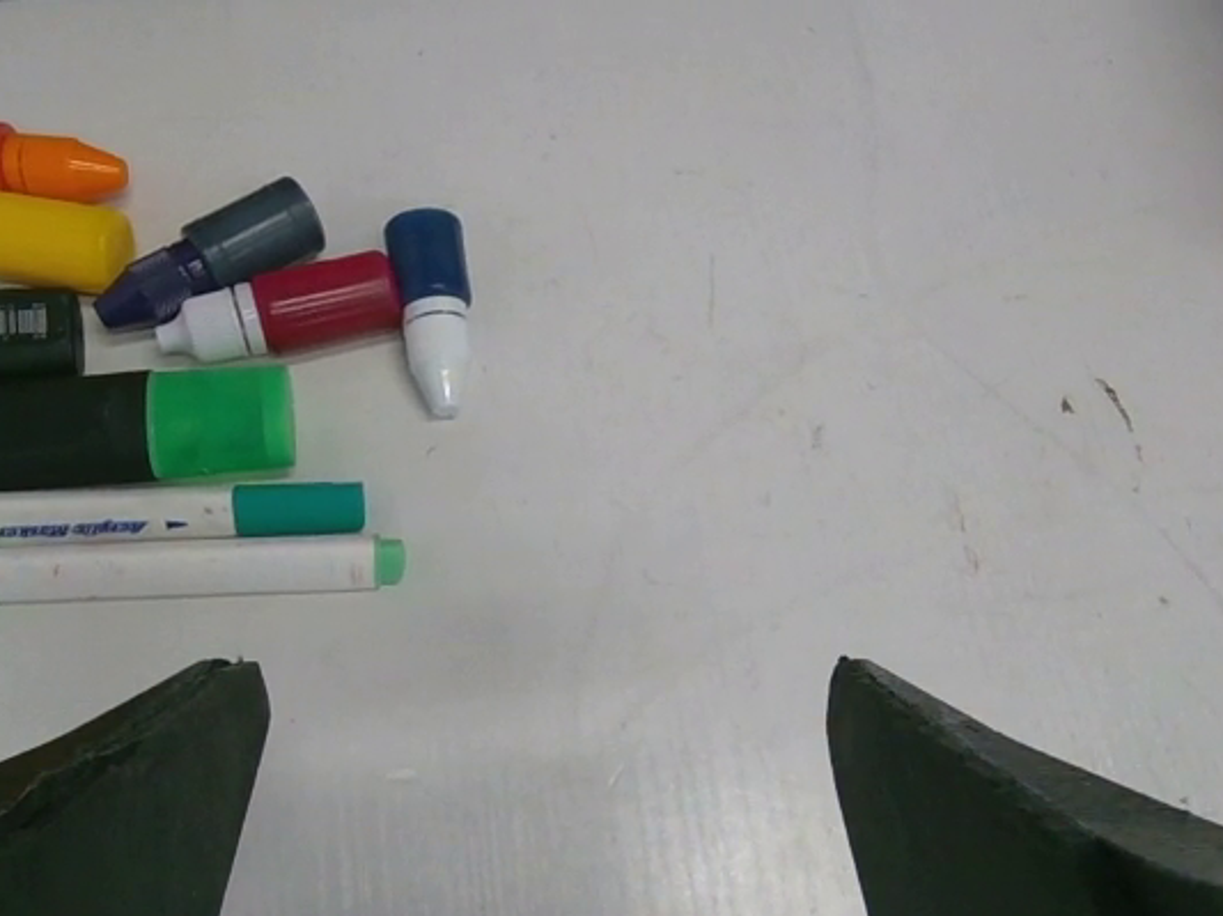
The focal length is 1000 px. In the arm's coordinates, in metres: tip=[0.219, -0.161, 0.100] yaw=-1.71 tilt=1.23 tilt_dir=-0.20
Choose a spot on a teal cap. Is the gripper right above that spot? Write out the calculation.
Teal cap: at (276, 506)
Spot straight below the gripper: (490, 767)
Gap right in the picture ≈ -0.051 m
Gap up in the picture ≈ 0.057 m
Picture right, in the arm's axes = (cos(yaw), sin(yaw)) = (cos(-1.71), sin(-1.71)) = (-0.139, -0.990)
Picture up, in the arm's axes = (-sin(yaw), cos(yaw)) = (0.990, -0.139)
Move = gap right × picture right + gap up × picture up = -0.051 × (-0.139, -0.990) + 0.057 × (0.990, -0.139) = (0.064, 0.043) m
New position = tip + move = (0.219, -0.161) + (0.064, 0.043) = (0.283, -0.118) m
Length of the move = √(0.064² + 0.043²) = 0.077 m
Lined up (within 0.02 m)? 0.077 ≥ 0.02, so no
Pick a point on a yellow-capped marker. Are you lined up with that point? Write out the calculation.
Yellow-capped marker: at (40, 242)
Spot straight below the gripper: (490, 767)
Gap right in the picture ≈ -0.113 m
Gap up in the picture ≈ 0.120 m
Picture right, in the arm's axes = (cos(yaw), sin(yaw)) = (cos(-1.71), sin(-1.71)) = (-0.139, -0.990)
Picture up, in the arm's axes = (-sin(yaw), cos(yaw)) = (0.990, -0.139)
Move = gap right × picture right + gap up × picture up = -0.113 × (-0.139, -0.990) + 0.120 × (0.990, -0.139) = (0.135, 0.095) m
New position = tip + move = (0.219, -0.161) + (0.135, 0.095) = (0.354, -0.066) m
Length of the move = √(0.135² + 0.095²) = 0.165 m
Lined up (within 0.02 m)? 0.165 ≥ 0.02, so no
